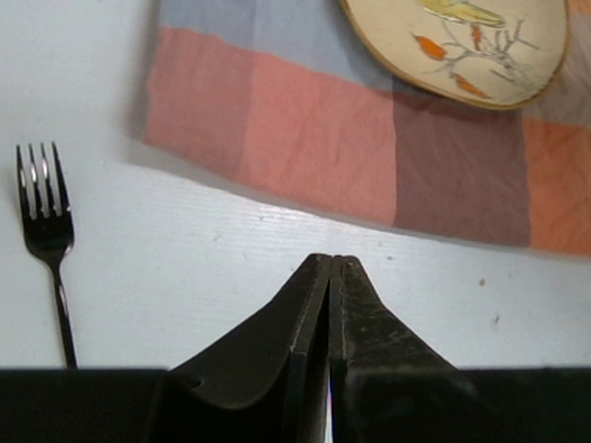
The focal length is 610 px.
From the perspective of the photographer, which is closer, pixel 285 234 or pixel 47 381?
pixel 47 381

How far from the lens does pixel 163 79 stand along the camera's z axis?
1.111ft

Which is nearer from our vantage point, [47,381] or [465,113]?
[47,381]

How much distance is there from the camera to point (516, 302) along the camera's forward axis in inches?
16.11

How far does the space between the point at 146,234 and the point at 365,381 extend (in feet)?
1.056

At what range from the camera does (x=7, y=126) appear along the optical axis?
1.095ft

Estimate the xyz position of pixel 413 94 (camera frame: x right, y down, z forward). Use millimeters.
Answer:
(80, -86, 406)

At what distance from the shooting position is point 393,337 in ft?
0.300

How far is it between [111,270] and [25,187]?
0.061 m

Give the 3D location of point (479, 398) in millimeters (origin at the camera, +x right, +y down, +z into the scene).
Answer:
(10, 10, 32)

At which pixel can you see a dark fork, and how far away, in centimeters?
(47, 224), 32.7 centimeters

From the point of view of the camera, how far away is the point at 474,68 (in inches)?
16.78

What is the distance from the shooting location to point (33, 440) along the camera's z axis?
0.033 meters

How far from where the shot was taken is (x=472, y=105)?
41.5 cm

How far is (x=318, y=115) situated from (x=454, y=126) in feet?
0.324

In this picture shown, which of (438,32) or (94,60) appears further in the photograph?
(438,32)

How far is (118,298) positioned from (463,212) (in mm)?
219

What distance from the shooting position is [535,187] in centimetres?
42.1
